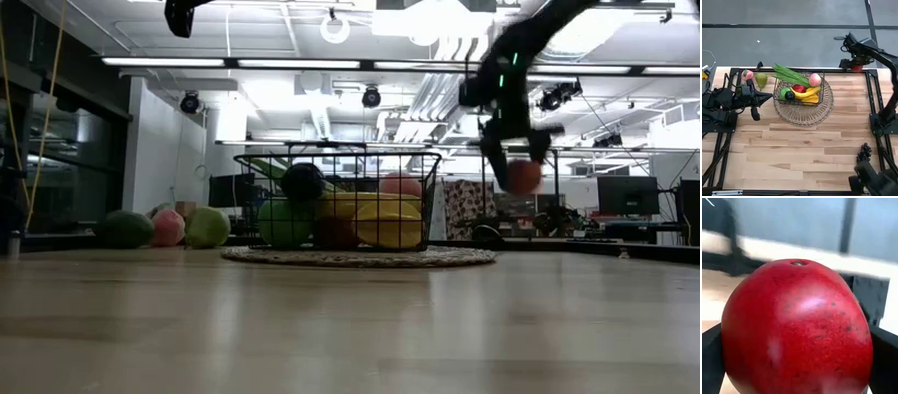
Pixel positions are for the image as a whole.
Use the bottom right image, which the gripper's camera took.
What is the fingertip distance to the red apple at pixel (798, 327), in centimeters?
Roughly 4.5 centimeters.
